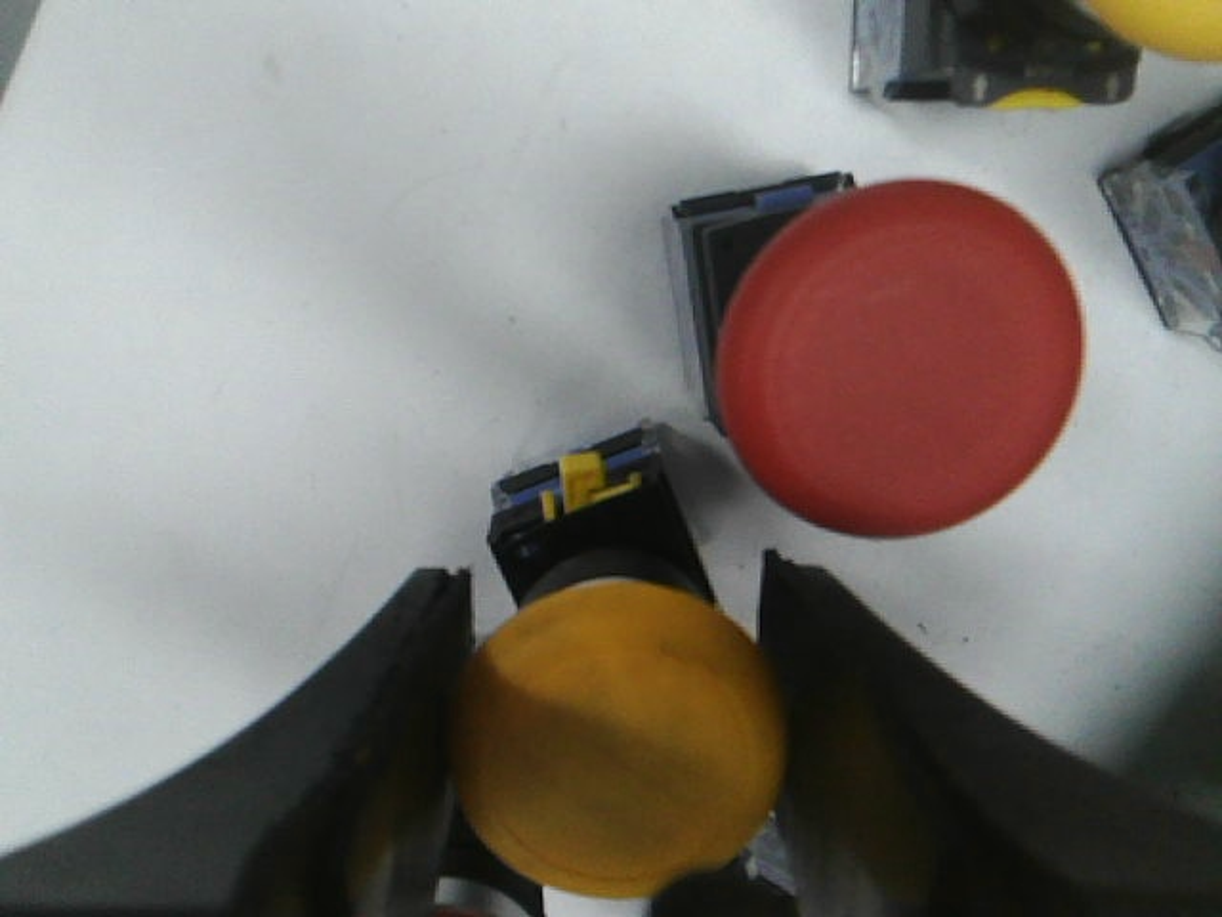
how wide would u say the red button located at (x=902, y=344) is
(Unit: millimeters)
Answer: Looks like 38 millimeters.
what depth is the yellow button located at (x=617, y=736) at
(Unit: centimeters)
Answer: The camera is 10.1 centimeters from the yellow button located at (x=617, y=736).
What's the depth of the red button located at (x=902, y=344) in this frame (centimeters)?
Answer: It's roughly 9.5 centimeters from the lens.
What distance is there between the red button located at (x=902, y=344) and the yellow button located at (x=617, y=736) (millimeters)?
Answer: About 51 millimeters apart.
